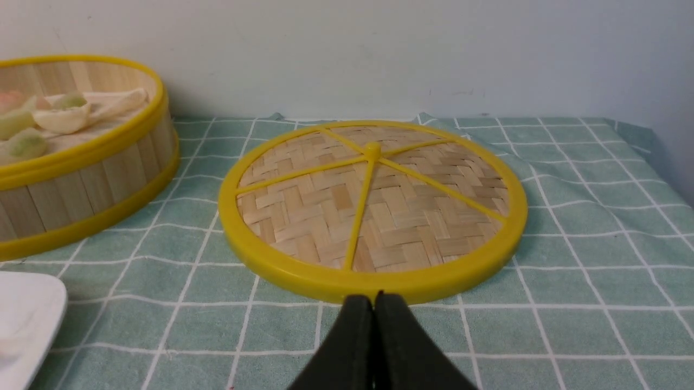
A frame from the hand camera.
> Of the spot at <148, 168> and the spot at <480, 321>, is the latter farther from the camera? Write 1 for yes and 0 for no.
0
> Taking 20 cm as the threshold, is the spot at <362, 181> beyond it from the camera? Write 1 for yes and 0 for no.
1
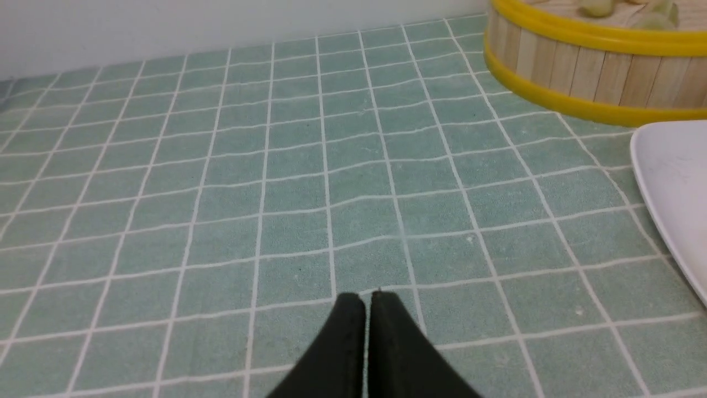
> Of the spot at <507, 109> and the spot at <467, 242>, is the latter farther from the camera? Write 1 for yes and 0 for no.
0
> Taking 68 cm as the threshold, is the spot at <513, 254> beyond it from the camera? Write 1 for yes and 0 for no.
0
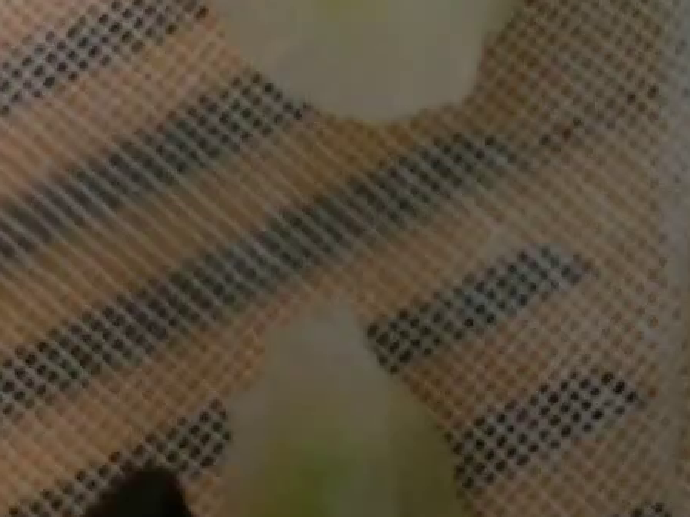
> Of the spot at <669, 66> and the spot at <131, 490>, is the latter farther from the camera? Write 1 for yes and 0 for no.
0
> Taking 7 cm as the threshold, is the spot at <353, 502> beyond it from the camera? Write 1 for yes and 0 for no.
1
